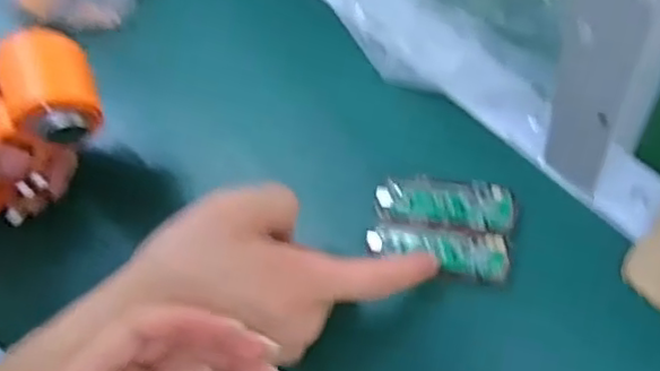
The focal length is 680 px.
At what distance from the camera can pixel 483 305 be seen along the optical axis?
39.0cm

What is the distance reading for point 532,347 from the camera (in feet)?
1.24

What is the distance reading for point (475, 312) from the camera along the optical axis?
0.39 m

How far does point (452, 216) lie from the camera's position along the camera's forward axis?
1.334ft

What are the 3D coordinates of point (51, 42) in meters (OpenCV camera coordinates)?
(-0.140, -0.072, 0.410)

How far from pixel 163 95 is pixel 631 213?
34.6 cm

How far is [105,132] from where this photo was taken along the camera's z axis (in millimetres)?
536

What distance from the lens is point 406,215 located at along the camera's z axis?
1.360 ft

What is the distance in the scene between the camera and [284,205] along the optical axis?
1.201 ft

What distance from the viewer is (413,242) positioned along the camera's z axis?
40.3 cm

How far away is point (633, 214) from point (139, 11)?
37.1 centimetres

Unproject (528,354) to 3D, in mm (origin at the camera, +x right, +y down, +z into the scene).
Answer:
(115, 99, 377)

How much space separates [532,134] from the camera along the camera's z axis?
16.78 inches

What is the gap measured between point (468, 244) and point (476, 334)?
53mm

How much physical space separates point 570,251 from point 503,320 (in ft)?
0.19

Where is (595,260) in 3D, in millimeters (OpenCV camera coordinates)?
(156, 44, 379)

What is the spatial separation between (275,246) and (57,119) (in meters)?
0.13

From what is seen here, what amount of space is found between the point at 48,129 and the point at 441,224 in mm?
212
